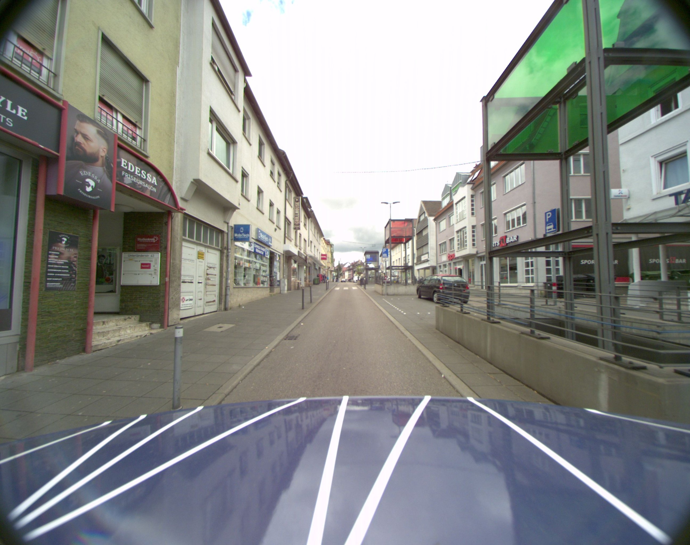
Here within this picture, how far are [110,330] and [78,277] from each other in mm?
1671

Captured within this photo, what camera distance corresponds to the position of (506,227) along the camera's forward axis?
1894 centimetres

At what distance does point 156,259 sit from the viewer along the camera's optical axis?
603cm

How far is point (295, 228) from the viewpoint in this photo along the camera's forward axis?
21460 mm

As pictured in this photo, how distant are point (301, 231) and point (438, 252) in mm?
19209

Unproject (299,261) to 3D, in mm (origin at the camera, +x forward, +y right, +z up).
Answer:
(23704, -4584, 1286)

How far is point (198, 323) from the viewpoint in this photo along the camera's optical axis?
7391 millimetres

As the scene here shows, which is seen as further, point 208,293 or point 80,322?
point 208,293

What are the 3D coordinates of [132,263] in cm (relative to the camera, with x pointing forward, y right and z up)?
(602, -532, 29)

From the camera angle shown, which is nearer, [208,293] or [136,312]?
[136,312]

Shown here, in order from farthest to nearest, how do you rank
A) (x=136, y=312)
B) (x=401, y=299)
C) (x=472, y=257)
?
(x=472, y=257) → (x=401, y=299) → (x=136, y=312)

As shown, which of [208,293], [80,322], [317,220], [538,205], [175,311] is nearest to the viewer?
[80,322]

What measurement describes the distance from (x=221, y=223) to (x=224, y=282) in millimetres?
2198

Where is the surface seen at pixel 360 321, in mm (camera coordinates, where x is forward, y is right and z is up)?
(8354, 475, -1581)

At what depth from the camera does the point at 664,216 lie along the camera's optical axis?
369 inches

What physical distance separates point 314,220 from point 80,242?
31.0 meters

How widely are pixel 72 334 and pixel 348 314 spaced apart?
7442 millimetres

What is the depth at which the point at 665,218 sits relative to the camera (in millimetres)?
8869

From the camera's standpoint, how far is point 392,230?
18.2 meters

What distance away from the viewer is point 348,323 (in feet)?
26.3

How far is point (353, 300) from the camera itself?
14.9m

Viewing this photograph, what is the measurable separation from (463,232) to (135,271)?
2565cm

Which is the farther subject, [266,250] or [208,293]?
[266,250]
